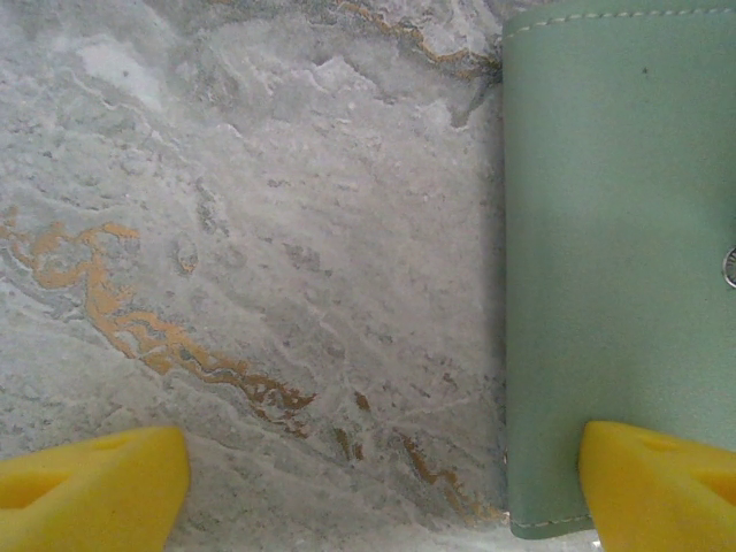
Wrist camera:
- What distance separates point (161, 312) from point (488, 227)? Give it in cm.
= 7.0
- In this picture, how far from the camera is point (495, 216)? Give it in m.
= 0.097
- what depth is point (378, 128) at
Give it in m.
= 0.094
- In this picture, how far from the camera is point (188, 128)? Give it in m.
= 0.090
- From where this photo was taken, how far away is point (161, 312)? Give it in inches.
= 3.6
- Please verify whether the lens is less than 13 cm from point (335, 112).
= yep
